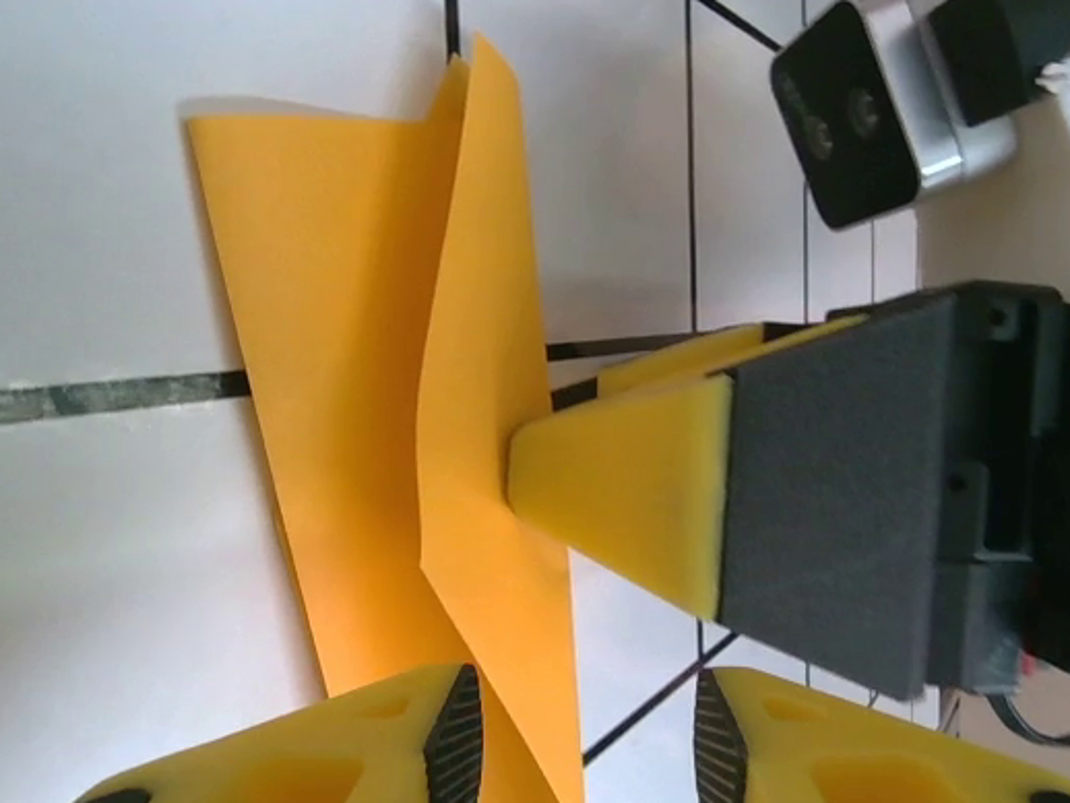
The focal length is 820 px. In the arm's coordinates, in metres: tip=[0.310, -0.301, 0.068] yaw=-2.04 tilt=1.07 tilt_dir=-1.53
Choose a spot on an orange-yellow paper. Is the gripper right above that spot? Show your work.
Orange-yellow paper: pixel (329, 209)
Going straight down, the gripper lands at: (270, 625)
Gap right in the picture: about 0.011 m
Gap up in the picture: about 0.065 m
Picture right, in the arm's axes = (cos(yaw), sin(yaw)) = (cos(-2.04), sin(-2.04)) = (-0.452, -0.892)
Picture up, in the arm's axes = (-sin(yaw), cos(yaw)) = (0.892, -0.452)
Move = gap right * picture right + gap up * picture up = 0.011 * (-0.452, -0.892) + 0.065 * (0.892, -0.452) = (0.053, -0.039) m
Target = tip + move = (0.310, -0.301) + (0.053, -0.039) = (0.363, -0.340) m
Distance to move = sqrt(0.053^2 + (-0.039)^2) = 0.066 m
Lined up (within 0.02 m)? 0.066 >= 0.02, so no
